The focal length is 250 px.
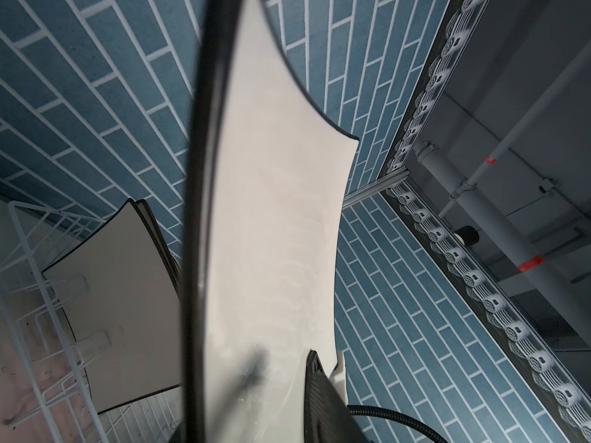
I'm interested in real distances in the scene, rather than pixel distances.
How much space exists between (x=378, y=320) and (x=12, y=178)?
0.91 meters

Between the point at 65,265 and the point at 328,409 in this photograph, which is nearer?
the point at 328,409

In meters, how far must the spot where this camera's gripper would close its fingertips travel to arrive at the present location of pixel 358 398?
0.76

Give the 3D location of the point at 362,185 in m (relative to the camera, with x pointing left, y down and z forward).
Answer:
(-0.236, -0.117, 0.956)

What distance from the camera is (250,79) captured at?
0.172ft

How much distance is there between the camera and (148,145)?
0.42 metres

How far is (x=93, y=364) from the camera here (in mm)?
316

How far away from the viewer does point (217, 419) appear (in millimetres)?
66

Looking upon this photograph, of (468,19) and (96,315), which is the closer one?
(96,315)

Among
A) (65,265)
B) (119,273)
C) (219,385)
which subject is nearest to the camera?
(219,385)

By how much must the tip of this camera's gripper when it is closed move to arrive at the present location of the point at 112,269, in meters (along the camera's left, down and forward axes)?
(0.235, 0.002, 0.215)

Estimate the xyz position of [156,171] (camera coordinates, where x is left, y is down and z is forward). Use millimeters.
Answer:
(278, -92, 470)

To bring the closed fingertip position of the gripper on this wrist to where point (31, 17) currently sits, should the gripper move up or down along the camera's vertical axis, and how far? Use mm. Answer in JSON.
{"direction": "up", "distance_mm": 267}

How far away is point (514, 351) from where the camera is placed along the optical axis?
2.417 ft

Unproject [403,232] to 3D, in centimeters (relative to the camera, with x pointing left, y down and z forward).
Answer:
(-36.5, 4.3, 91.4)

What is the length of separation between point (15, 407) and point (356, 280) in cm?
80.9

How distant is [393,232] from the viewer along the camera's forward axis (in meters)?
0.92

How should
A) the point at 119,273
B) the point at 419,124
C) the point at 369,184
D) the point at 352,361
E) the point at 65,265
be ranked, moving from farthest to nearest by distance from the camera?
the point at 369,184
the point at 419,124
the point at 352,361
the point at 65,265
the point at 119,273

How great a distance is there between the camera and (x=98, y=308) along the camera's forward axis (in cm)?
31.6

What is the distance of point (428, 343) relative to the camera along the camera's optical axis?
75.4cm

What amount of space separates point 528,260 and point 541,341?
5.488 feet

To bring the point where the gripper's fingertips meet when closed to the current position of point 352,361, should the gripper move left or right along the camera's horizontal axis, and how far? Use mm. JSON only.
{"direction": "right", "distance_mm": 179}

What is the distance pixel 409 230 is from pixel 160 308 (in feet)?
2.78

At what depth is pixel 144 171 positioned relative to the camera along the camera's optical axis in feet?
1.50

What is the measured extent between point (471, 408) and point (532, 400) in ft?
0.49

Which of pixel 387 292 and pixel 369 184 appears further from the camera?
pixel 369 184

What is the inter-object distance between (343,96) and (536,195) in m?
2.91
